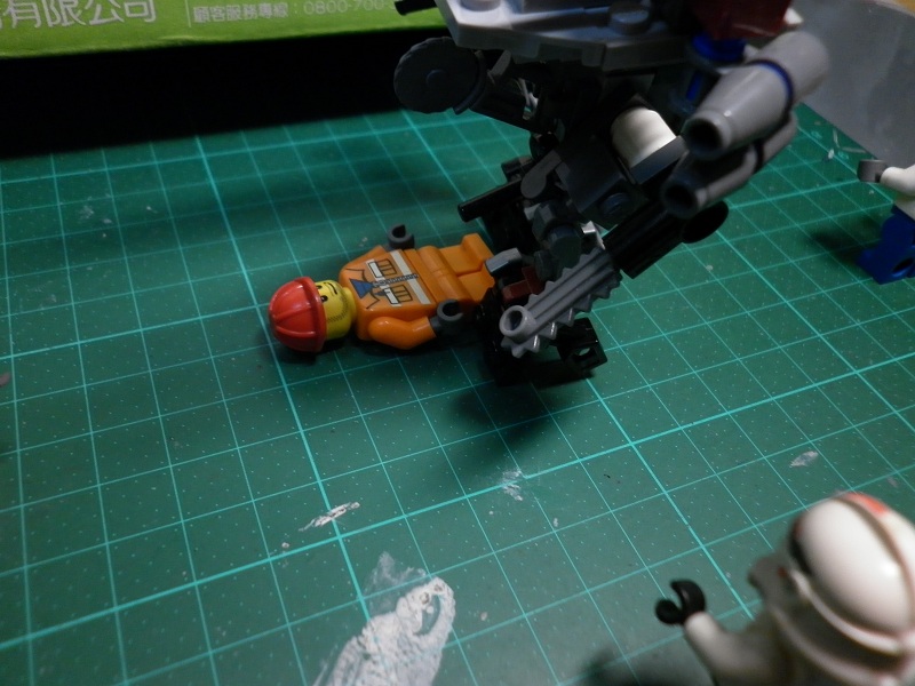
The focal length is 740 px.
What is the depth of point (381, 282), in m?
0.128
